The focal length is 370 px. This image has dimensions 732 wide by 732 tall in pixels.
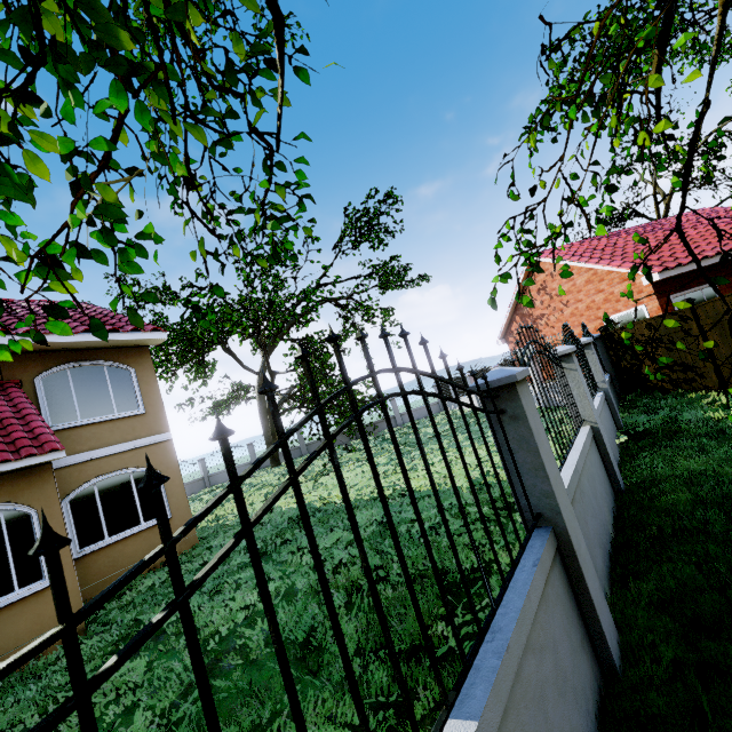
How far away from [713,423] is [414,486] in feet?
21.4

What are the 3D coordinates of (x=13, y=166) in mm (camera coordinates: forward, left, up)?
(1747, 1684, 953)

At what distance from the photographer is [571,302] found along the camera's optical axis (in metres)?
16.5

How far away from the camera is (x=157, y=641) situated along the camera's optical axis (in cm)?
554

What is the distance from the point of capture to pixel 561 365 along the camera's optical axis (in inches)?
239

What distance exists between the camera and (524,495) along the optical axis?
3016 mm

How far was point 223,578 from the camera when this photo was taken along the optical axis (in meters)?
6.93

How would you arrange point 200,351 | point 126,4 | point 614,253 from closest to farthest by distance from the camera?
point 126,4 → point 614,253 → point 200,351

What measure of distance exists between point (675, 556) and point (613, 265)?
12631 mm

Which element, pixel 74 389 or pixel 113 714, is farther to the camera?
pixel 74 389

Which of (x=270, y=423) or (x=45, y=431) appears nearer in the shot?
(x=45, y=431)

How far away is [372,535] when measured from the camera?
6.70m

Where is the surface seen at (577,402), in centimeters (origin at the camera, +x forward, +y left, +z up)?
(613, -354, -60)

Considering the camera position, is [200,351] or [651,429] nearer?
[651,429]

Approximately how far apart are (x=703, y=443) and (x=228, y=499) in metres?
17.3

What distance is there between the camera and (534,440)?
3090mm

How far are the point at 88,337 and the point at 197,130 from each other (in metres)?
9.83

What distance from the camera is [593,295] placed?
15.3 metres

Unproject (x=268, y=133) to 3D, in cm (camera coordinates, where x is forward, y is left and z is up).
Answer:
(237, 63, 150)

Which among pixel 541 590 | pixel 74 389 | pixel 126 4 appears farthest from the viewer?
pixel 74 389

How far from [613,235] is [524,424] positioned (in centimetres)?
1980

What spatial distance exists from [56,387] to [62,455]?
317cm

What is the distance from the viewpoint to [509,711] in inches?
70.9
